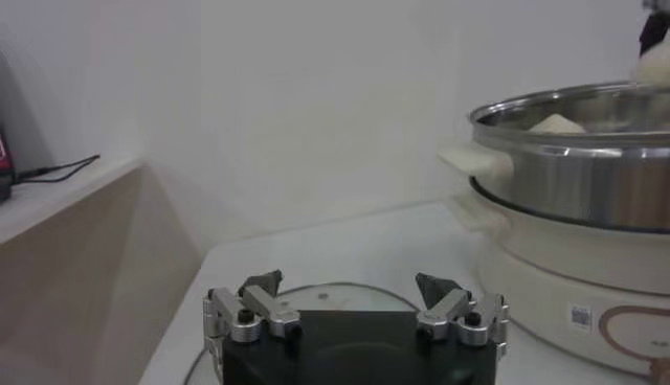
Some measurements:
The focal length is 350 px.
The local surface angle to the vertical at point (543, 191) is 1°.
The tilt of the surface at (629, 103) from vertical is 10°.
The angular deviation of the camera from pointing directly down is 68°.
